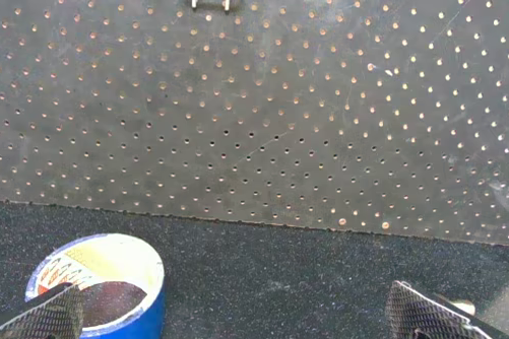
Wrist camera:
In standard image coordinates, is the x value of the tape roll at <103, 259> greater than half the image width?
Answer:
no
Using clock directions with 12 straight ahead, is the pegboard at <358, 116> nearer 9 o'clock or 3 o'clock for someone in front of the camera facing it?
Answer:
9 o'clock
